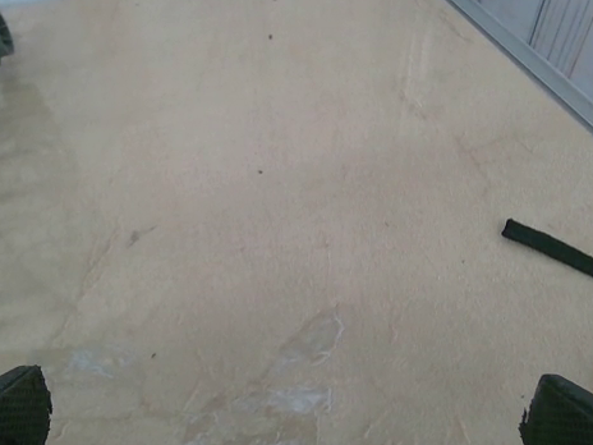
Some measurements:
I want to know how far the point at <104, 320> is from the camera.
18.3 centimetres
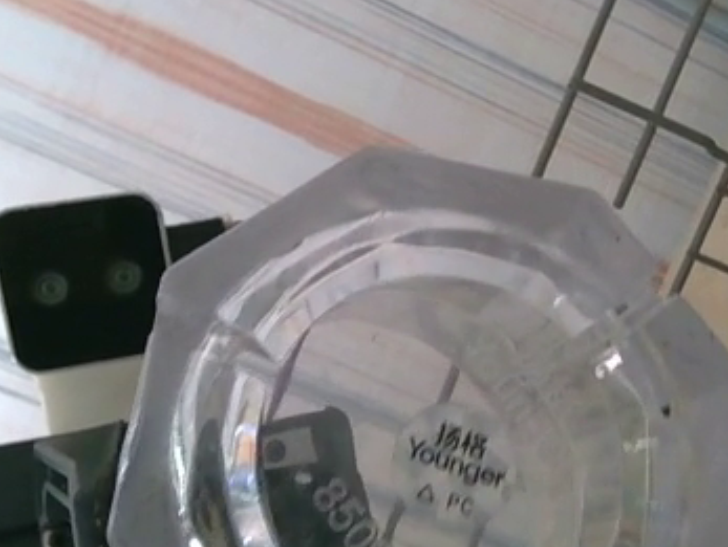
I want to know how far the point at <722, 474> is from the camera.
8.2 centimetres
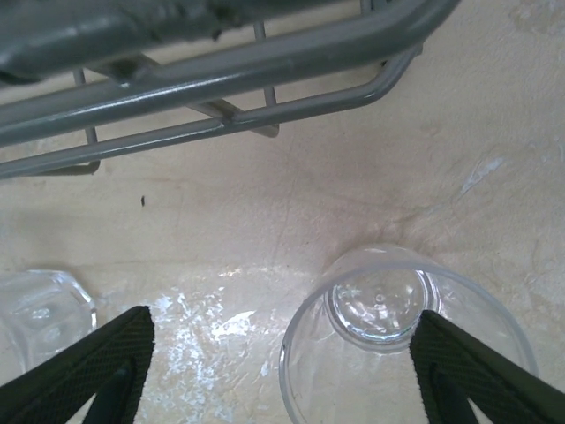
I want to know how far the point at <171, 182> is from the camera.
19.3 centimetres
